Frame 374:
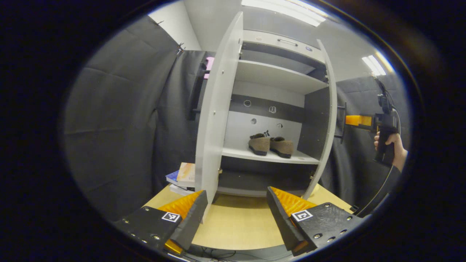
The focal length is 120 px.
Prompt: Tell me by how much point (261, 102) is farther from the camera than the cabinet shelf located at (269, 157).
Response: 21.8 centimeters

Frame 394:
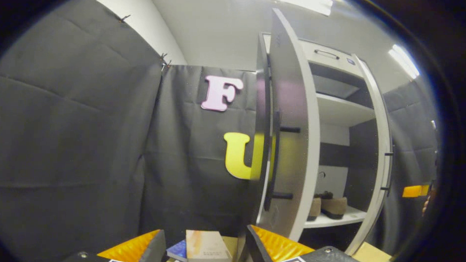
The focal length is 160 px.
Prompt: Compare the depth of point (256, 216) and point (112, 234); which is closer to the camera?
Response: point (256, 216)

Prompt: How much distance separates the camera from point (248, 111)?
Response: 109.2 centimeters

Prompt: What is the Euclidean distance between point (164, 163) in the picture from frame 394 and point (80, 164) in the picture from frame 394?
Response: 55.5 centimeters

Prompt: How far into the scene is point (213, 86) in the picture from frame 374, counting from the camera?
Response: 19.7 centimeters

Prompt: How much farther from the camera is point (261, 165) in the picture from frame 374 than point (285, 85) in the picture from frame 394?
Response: 31.0 centimeters

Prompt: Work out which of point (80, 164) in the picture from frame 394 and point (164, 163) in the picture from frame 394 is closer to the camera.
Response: point (80, 164) in the picture from frame 394

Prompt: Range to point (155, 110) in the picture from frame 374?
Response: 88.9 centimeters

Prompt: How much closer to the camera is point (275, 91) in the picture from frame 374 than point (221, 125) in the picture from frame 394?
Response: 34.3 centimeters

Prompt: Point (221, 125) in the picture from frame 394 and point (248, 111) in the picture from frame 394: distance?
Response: 21.9 centimeters

